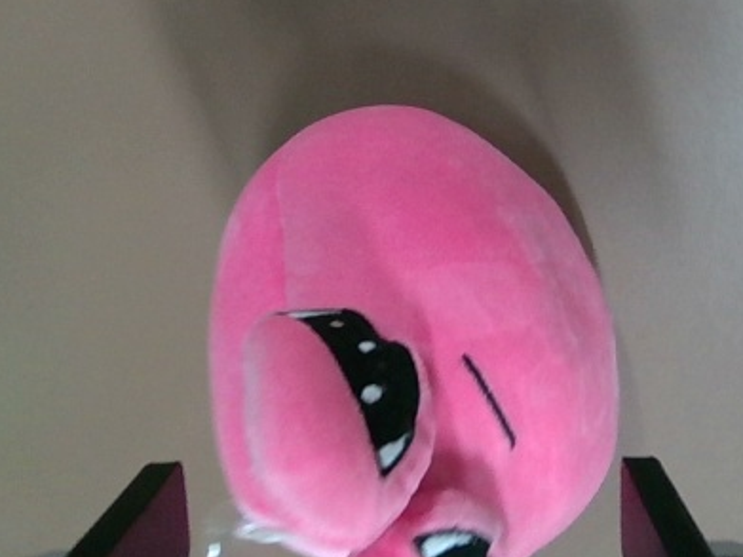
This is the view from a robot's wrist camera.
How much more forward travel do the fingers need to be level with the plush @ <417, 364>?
Estimated 1.6 in.
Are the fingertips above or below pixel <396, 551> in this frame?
The fingertips appear above pixel <396, 551> in the frame.
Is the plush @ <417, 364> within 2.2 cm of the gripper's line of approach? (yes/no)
yes
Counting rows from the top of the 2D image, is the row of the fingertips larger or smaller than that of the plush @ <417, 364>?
The row number is larger for the fingertips.
